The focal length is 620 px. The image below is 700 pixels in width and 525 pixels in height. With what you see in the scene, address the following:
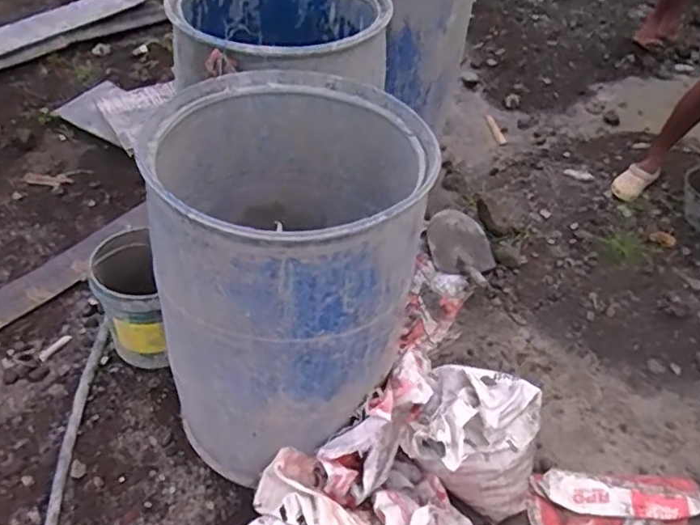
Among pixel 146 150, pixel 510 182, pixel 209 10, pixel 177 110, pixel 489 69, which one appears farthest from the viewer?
pixel 489 69

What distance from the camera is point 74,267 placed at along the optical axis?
5.827ft

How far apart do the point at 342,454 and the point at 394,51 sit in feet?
3.458

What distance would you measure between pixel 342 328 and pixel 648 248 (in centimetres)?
123.3

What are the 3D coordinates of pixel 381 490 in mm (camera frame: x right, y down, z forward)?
(69, 502, 1350)

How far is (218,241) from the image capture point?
951 millimetres

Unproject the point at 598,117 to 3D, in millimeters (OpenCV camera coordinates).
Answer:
(953, -555, 2364)

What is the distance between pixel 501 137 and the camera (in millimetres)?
2322

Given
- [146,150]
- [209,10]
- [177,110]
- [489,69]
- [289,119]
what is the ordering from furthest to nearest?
[489,69]
[209,10]
[289,119]
[177,110]
[146,150]

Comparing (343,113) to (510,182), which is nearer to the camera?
(343,113)

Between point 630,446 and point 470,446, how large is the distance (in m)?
0.474

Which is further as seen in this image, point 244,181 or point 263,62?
point 244,181

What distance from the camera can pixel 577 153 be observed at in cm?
222.1

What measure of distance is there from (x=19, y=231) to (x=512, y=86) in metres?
1.923

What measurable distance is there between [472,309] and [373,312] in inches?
30.11

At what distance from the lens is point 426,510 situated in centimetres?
129.0

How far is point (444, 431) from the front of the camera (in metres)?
1.257

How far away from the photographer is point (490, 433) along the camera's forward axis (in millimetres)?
1274

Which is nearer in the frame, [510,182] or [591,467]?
[591,467]

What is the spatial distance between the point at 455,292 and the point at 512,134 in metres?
0.822

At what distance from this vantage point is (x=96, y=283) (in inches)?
58.69

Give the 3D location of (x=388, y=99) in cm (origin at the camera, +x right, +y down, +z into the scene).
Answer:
(7.7, -33.1, 124.7)

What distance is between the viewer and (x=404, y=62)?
5.570 feet
